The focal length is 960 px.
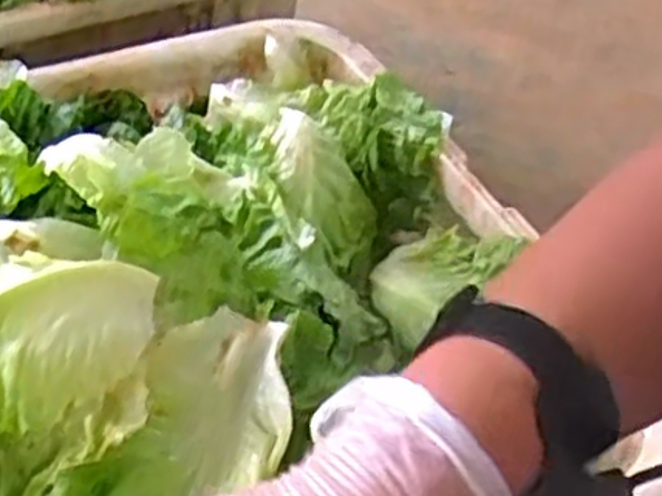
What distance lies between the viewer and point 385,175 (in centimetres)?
70.3

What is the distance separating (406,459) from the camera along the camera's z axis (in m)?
0.284

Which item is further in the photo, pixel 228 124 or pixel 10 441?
pixel 228 124

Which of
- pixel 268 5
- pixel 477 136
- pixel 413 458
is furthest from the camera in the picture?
pixel 477 136

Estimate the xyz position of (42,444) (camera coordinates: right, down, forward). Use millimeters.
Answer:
(-136, 93, 451)

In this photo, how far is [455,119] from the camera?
4.182ft

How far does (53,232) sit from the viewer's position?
52.3 cm

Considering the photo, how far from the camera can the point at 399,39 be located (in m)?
1.401

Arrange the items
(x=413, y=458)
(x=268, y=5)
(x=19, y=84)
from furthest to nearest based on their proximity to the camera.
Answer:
1. (x=268, y=5)
2. (x=19, y=84)
3. (x=413, y=458)

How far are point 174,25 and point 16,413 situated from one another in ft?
1.612

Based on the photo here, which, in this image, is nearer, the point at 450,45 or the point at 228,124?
the point at 228,124

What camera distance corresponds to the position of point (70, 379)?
0.451m

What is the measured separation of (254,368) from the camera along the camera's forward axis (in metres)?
0.485

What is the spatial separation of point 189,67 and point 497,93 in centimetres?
64.7

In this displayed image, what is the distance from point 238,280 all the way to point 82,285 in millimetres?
87

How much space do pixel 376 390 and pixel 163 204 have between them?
23.8cm

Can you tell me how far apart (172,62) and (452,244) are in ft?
0.852

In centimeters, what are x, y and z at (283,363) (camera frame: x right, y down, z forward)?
(-2.4, 5.9, 49.4)

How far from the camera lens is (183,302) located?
49.6 centimetres

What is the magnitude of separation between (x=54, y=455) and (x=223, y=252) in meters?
0.133

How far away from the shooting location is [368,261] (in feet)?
2.210

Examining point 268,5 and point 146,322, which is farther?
point 268,5

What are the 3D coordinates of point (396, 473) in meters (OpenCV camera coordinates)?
(0.019, 0.065, 0.281)
